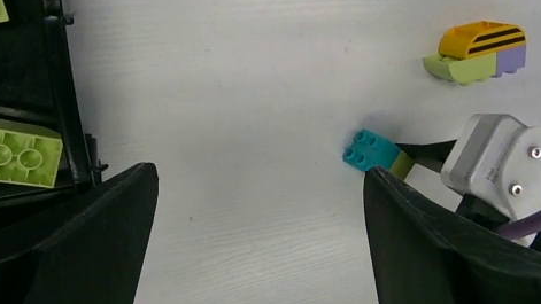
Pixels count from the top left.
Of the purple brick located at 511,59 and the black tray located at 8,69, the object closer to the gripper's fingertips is the black tray.
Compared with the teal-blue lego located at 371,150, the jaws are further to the left in the image.
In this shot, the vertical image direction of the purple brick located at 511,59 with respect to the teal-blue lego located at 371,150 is up.
